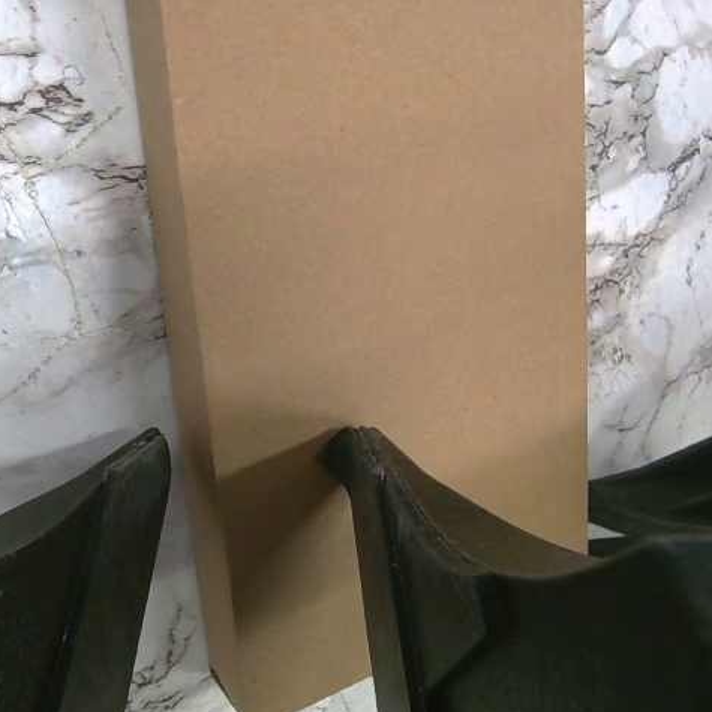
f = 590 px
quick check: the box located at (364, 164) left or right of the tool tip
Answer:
Right
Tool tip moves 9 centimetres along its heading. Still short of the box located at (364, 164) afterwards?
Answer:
No
